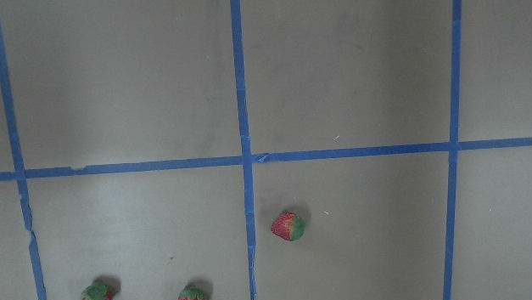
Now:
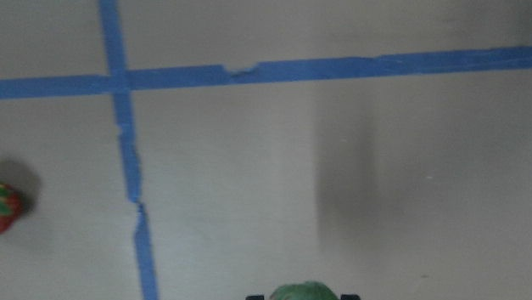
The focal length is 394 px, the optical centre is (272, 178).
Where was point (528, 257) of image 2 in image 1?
[182, 249]
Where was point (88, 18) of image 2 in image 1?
out of view
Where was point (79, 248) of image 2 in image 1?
out of view
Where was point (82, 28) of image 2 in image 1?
out of view
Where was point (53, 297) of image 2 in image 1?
out of view
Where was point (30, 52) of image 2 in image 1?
out of view
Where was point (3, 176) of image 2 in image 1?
out of view
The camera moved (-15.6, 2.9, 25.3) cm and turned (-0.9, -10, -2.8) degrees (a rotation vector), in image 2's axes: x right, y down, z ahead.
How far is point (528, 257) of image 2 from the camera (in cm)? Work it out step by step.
Match in image 1: (182, 249)
Lens distortion: small
Corrected for the turn = (182, 249) rotated by (0.9, 10, 2.8) degrees = (249, 238)
Disparity in x = 249 − 528 = -279 px
Pixels from centre = 249 − 272 = -23 px
Depth = (focal length × move right − pixels from centre × move ahead) ÷ disparity = (394 × (-15.6) − (-23) × 25.3) ÷ (-279) = (-6146.4 − (-581.9)) ÷ (-279) = -5564.5 ÷ (-279) = 19.9 cm
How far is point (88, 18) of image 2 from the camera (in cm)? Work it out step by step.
Match in image 1: out of view, so can't triangulate
Depth by eye ≈ 19.8 cm
